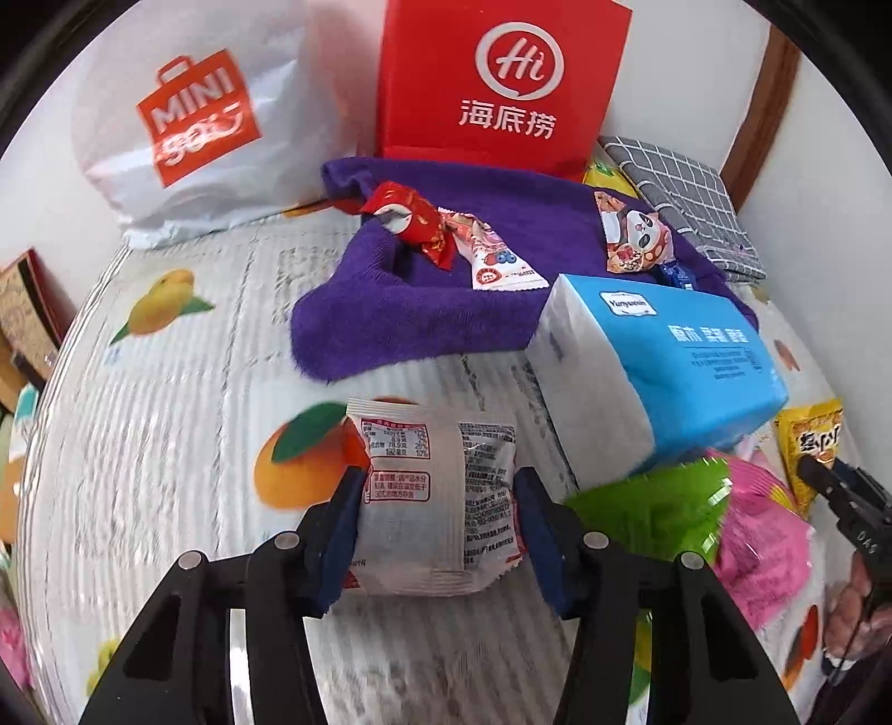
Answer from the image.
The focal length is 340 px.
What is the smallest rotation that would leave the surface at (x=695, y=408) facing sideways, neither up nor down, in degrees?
81°.
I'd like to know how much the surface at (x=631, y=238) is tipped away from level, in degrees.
69°.
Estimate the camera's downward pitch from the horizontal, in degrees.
50°.
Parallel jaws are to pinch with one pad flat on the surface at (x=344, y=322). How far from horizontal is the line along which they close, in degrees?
32°.
